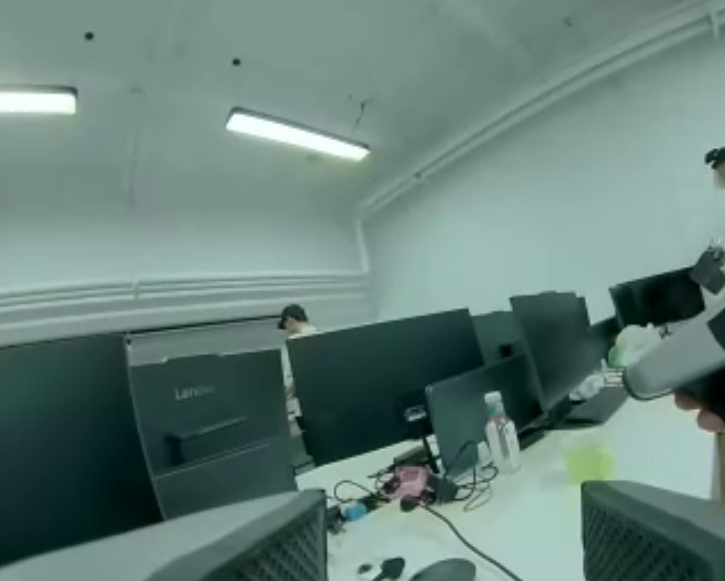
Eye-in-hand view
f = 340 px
point <291, 149> z-depth ... 3.55 m
point <655, 312> z distance from camera ... 1.81 m
range point <268, 309> to point <259, 97> ... 2.16 m
foreground pick, point <353, 353> vs point <463, 492> ... point <463, 492>
point <506, 321> camera range ... 1.39 m
